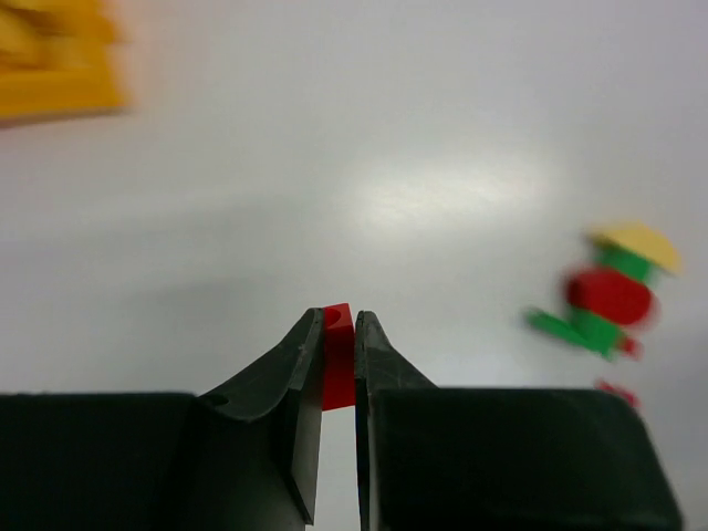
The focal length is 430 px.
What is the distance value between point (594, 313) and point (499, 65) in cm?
20.9

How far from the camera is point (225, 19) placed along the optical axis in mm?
321

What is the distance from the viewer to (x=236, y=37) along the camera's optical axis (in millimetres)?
323

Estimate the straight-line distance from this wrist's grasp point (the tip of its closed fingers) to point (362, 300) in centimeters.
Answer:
20.3

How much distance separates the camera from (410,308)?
35.6 cm

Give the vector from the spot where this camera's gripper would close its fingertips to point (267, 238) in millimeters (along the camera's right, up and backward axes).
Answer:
(-65, 42, -192)

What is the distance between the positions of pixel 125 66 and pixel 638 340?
1.557 ft

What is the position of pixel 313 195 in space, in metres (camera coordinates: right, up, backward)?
(-0.034, 0.060, -0.340)

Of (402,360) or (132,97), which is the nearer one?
(402,360)

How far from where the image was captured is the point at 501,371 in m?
0.368

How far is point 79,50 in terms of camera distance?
293mm

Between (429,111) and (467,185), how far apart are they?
66 millimetres

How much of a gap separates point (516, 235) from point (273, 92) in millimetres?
224

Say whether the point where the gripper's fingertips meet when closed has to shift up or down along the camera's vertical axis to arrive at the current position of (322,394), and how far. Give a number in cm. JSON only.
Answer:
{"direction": "down", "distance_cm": 2.3}

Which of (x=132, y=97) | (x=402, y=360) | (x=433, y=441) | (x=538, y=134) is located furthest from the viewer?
(x=538, y=134)

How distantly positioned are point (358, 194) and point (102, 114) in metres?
0.203

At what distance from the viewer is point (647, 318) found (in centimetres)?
34.0

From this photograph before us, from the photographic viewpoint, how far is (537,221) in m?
0.356

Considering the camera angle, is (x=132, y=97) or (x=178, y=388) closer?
(x=132, y=97)

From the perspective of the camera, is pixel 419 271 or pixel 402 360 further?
pixel 419 271

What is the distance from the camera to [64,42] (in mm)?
297

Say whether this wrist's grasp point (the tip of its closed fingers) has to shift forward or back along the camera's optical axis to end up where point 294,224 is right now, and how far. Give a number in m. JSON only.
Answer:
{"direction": "forward", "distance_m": 0.192}

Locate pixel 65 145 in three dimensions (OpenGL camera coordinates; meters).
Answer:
(-0.220, 0.095, -0.323)

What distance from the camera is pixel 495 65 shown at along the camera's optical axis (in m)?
0.340

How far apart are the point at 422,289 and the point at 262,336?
13.5cm

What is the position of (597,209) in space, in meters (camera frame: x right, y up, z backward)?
(0.202, 0.052, -0.359)

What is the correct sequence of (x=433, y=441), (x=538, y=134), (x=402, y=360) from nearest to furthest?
(x=433, y=441), (x=402, y=360), (x=538, y=134)
